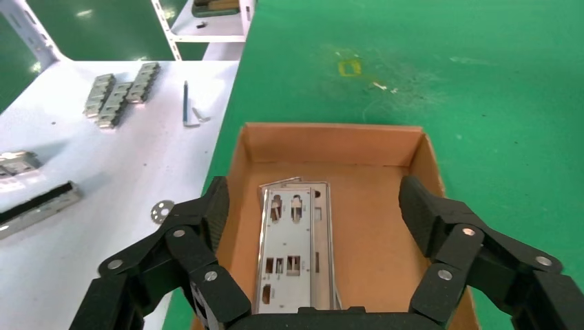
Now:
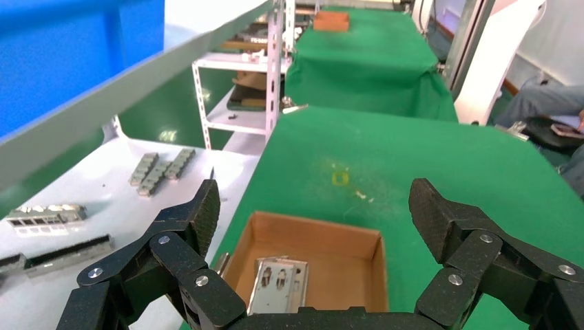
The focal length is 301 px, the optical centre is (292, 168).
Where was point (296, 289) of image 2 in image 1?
[318, 218]
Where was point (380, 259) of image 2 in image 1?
[428, 164]
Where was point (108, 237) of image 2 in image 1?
[71, 184]
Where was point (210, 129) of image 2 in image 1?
[178, 44]
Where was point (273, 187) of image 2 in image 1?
[265, 91]
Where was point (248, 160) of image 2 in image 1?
[227, 68]
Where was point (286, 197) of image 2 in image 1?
[284, 101]
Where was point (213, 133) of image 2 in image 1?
[182, 48]
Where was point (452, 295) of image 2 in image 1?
on the gripper
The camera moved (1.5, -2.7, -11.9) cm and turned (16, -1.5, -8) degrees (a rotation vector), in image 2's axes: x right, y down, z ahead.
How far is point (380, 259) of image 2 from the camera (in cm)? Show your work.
Match in image 1: (428, 164)
Lens distortion: small
Corrected for the turn = (428, 164) rotated by (-16, 1.5, 8) degrees = (437, 271)
Shift in x = 437 − 380 = 57 px
Pixels from centre = 437 − 292 = 145 px
Depth = (focal length × move right − pixels from centre × move ahead) ÷ shift = (301 × 1.5 − 145 × (-11.9)) ÷ 57 = (451.5 − (-1725.5)) ÷ 57 = 2177 ÷ 57 = 38.2 cm
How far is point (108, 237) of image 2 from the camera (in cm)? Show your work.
Match in image 1: (71, 184)
Lens distortion: small
Corrected for the turn = (71, 184) rotated by (-16, 1.5, 8) degrees = (68, 238)
Shift in x = 68 − 108 = -40 px
Pixels from centre = 68 − 292 = -224 px
Depth = (focal length × move right − pixels from centre × move ahead) ÷ shift = (301 × 1.5 − (-224) × (-11.9)) ÷ (-40) = (451.5 − 2665.6) ÷ (-40) = -2214.1 ÷ (-40) = 55.4 cm
